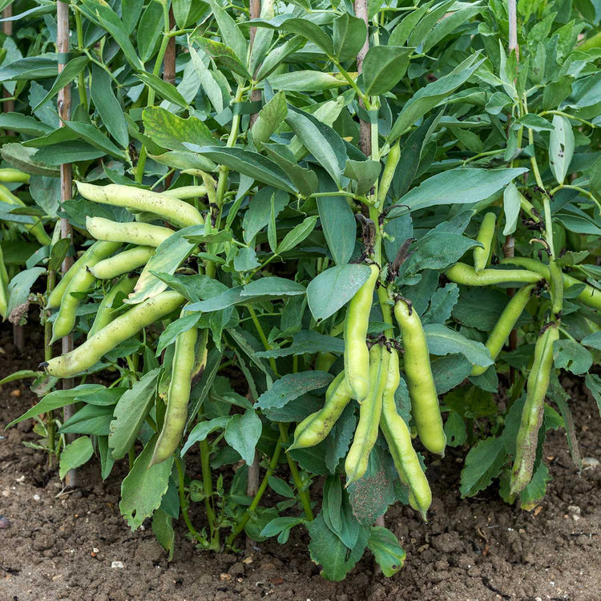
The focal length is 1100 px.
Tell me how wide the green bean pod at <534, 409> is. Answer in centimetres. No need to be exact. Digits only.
2
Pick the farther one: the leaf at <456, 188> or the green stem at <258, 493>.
green stem
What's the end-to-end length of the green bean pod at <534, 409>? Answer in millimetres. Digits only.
171
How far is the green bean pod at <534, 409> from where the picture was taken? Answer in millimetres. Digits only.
1052
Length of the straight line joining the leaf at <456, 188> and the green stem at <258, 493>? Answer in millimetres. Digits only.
382
